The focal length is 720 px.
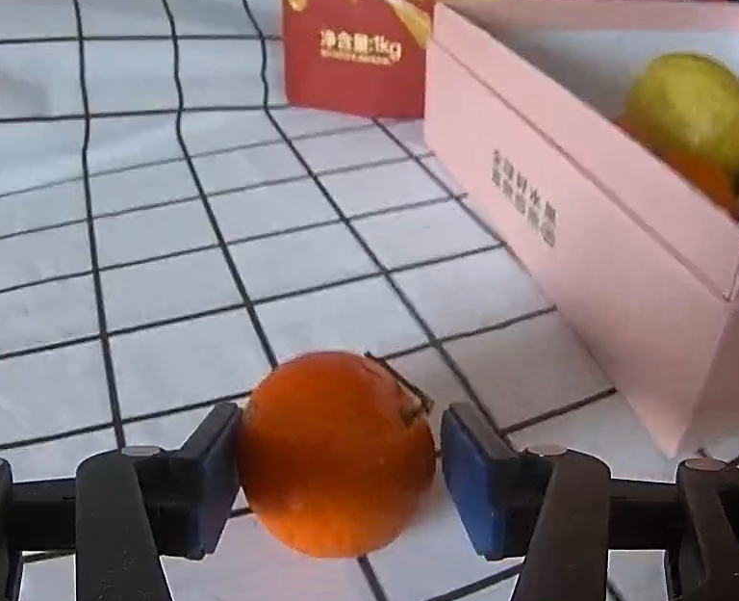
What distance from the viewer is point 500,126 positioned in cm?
24.2

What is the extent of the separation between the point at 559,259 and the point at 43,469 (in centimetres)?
16.2

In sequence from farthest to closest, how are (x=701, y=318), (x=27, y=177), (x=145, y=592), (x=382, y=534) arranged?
(x=27, y=177), (x=701, y=318), (x=382, y=534), (x=145, y=592)

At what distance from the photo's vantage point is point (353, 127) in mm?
344

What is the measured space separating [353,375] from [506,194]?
13.4 cm

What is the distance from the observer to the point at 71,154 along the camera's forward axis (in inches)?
12.03

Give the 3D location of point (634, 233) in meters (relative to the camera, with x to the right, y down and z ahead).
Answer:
(0.069, -0.017, 0.179)

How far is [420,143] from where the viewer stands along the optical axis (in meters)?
0.330

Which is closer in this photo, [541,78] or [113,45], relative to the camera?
[541,78]

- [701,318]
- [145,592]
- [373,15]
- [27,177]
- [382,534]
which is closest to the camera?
[145,592]

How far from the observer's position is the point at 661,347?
17.5 centimetres

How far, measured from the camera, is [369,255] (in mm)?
255

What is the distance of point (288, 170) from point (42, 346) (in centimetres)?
13.8

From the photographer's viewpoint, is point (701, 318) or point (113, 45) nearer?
point (701, 318)

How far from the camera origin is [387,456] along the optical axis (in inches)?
5.10

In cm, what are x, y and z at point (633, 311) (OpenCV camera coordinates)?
(7.1, 0.4, 18.5)

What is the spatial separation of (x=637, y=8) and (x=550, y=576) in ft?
1.025

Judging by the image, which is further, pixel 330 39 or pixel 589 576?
pixel 330 39

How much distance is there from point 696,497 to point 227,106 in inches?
12.28

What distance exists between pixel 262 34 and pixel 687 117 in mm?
218

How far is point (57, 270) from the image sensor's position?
0.806 ft

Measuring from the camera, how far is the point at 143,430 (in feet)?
0.612

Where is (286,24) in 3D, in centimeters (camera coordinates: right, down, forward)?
(-4.1, -13.6, 33.7)
